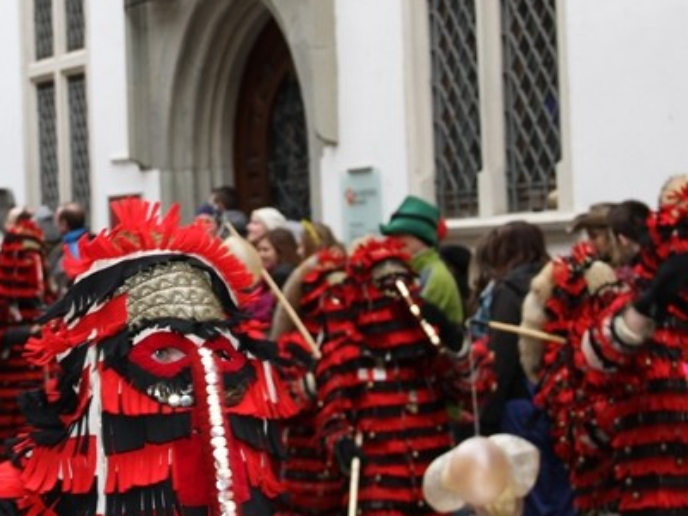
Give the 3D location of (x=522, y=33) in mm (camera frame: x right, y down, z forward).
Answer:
(1151, -1455, 11637)

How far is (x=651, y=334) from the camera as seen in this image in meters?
6.05

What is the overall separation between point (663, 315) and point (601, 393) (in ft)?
1.54

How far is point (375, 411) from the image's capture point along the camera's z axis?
283 inches

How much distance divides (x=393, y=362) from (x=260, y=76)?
8234 millimetres

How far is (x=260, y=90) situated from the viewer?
15.2m

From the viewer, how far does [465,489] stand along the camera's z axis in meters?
6.30

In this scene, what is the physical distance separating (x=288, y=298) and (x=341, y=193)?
441 centimetres

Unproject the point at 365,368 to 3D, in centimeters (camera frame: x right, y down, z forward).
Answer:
(9, 45, 724)

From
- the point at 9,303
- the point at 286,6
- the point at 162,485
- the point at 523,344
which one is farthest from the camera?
the point at 286,6

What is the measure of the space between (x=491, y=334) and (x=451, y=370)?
1.66 m

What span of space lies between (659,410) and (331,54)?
7.35m

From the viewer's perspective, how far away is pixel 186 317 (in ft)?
10.1

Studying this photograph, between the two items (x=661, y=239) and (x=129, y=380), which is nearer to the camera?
(x=129, y=380)

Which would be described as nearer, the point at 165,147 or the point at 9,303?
the point at 9,303

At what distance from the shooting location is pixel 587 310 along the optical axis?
6864 millimetres

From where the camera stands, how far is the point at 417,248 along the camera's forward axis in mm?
7984

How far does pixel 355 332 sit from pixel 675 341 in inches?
62.5

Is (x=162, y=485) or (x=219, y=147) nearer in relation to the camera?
(x=162, y=485)

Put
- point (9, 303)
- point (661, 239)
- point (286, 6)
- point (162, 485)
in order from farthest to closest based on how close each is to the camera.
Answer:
point (286, 6) > point (9, 303) > point (661, 239) > point (162, 485)

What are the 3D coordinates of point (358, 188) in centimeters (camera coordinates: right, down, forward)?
(10, -50, 1279)

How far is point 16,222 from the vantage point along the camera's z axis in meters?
11.2

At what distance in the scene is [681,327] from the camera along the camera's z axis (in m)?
6.13
